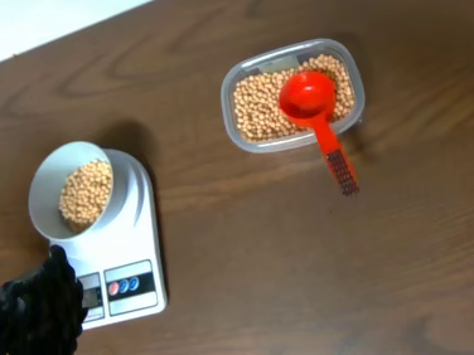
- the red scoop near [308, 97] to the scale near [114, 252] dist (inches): 12
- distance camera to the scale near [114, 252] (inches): 20
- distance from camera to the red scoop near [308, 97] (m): 0.48
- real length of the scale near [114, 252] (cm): 22
